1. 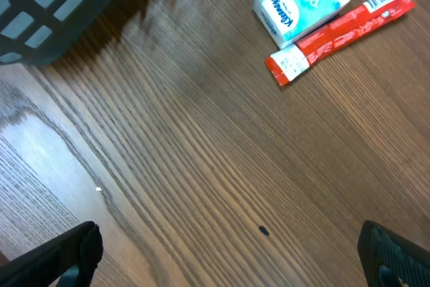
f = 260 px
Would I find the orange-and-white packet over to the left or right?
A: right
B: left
A
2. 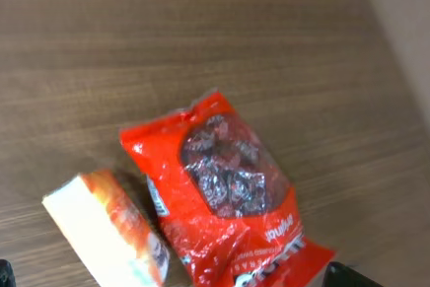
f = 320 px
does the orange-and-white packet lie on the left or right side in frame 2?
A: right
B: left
B
